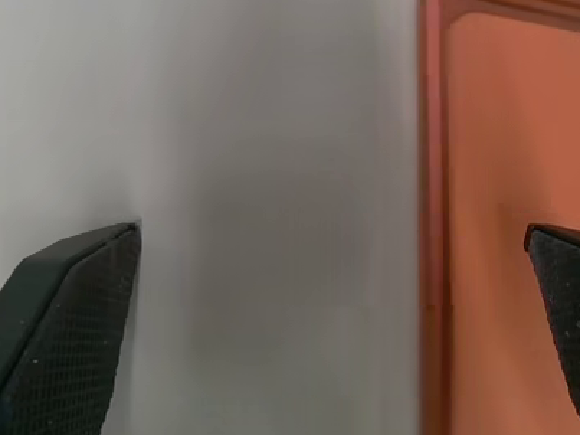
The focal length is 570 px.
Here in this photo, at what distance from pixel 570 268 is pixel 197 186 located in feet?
0.211

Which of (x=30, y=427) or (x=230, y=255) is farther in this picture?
(x=230, y=255)

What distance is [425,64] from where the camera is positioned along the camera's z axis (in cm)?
11.7

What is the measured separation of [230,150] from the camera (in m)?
0.107

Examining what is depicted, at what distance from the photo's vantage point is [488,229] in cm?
11.1

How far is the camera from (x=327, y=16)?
0.383ft

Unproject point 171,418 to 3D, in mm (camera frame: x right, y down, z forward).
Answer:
(-20, 34, 98)

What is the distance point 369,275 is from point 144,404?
47 millimetres

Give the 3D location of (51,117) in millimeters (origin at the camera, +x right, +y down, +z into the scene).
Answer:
(-43, -18, 100)

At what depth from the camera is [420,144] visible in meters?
0.116

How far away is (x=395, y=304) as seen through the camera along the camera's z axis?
0.111 m

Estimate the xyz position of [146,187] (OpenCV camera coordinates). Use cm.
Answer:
(-2.6, -0.5, 10.3)

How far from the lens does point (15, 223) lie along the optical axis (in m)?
0.096

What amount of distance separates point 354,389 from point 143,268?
0.147 feet

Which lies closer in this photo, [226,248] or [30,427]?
[30,427]

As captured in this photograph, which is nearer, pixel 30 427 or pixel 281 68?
pixel 30 427

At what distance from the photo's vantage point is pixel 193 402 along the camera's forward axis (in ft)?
0.325

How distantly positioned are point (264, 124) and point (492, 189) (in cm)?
4.7

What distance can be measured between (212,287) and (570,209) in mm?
74

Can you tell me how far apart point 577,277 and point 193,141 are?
69mm

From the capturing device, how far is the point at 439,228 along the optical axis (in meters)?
0.110
